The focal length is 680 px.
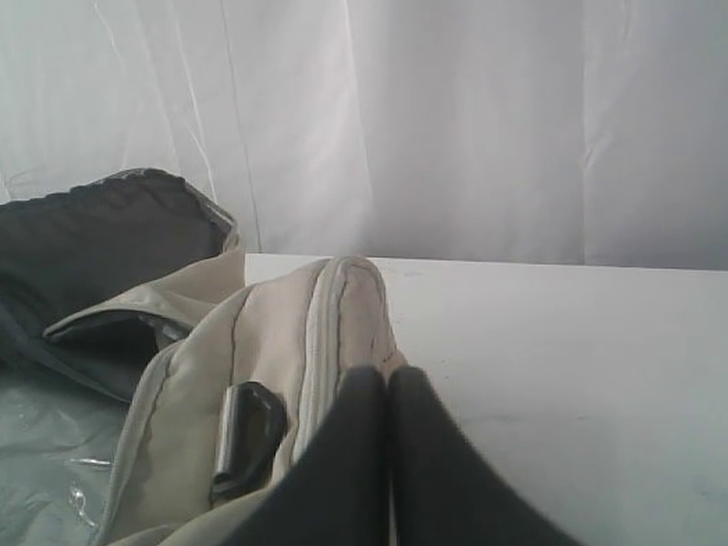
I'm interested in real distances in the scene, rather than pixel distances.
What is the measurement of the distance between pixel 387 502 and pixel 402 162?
2.384 ft

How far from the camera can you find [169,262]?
555 mm

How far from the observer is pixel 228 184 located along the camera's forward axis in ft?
3.002

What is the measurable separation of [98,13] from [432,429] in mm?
890

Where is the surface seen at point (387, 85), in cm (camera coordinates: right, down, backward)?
(2.7, -21.3, -77.1)

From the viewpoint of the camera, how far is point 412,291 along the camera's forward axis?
0.736 m

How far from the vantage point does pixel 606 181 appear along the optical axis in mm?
758

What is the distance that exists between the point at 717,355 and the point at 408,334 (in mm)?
267

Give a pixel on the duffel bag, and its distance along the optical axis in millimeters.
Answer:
(277, 350), 303 millimeters

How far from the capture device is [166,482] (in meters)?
0.267

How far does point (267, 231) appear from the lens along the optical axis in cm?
93.3

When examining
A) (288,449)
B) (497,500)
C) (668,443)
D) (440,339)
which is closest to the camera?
(497,500)

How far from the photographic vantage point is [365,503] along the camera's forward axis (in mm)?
80

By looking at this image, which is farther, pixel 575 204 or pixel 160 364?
pixel 575 204

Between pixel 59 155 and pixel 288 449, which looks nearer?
pixel 288 449

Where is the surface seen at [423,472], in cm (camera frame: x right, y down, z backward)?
(0.7, 2.4, -8.4)

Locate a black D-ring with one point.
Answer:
(245, 438)

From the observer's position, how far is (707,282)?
0.706 meters

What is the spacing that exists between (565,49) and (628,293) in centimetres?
25.9
